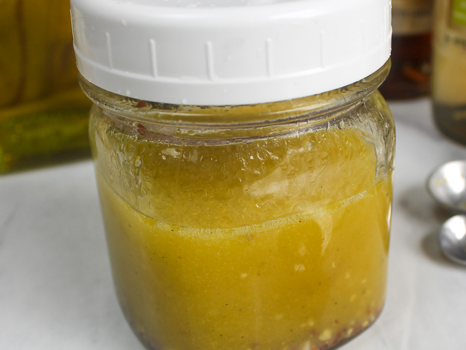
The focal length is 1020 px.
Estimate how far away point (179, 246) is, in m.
0.238
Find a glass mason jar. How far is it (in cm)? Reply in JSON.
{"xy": [248, 179], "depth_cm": 23.3}
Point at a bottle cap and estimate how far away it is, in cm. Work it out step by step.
Position in the image: (233, 21)
Edge pixels: (73, 29), (389, 15)
Span in pixels = √((389 − 73)² + (29 − 15)²) = 316 px
Physical span ≈ 6.9 cm
Distance from the camera = focal length × physical span ÷ span in pixels = 1020 × 6.9 ÷ 316 = 22.3 cm
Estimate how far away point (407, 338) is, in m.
0.279
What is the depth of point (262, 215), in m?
0.236
